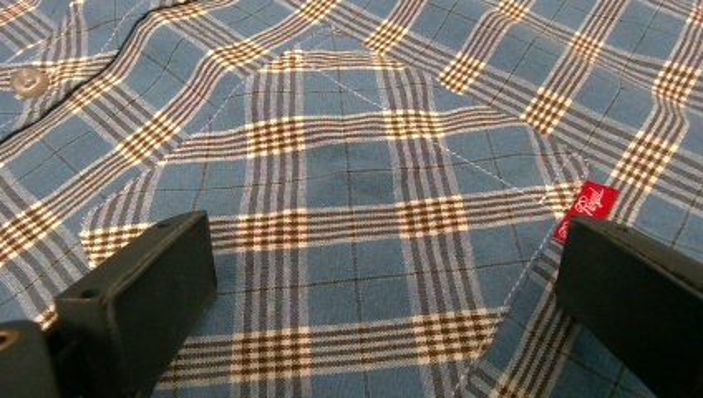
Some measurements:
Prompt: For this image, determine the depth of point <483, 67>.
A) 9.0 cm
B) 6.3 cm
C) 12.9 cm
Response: C) 12.9 cm

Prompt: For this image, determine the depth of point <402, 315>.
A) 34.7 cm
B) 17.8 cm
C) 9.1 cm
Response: C) 9.1 cm

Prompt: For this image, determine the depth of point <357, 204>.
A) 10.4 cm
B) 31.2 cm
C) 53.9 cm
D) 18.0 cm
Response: A) 10.4 cm

